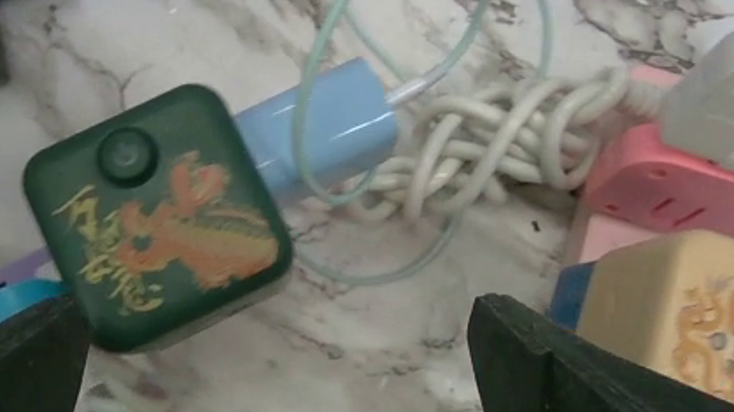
To get the light blue plug over to the beige cube @ [720, 314], would it have to go right or left in the image?
=> Right.
For the light blue plug, the stationary target, which direction must the green dragon-printed cube @ [160, 218] be moved horizontally in the image?
=> Right.
Moving left or right — which one takes the gripper toward the pink strip?
=> Right.
Which direction in the image, down or up, should the green dragon-printed cube @ [160, 218] be moved toward the light blue plug?
=> Up.
If the robot picked up the pink strip and carried it to the green dragon-printed cube @ [160, 218], would that object end up farther from the camera or closer to it than where it started?
=> Closer.
With a forward move of 0.03 meters, do the fingertips end up short of where they'd be level with the light blue plug? (Y/N)
=> Y.
To reach the light blue plug, which vertical direction in the picture must the pink strip travel?
=> Up.
To put the beige cube @ [720, 314] at the green dragon-printed cube @ [160, 218], which way in the frame must it move? Answer with up or down.
=> Up.
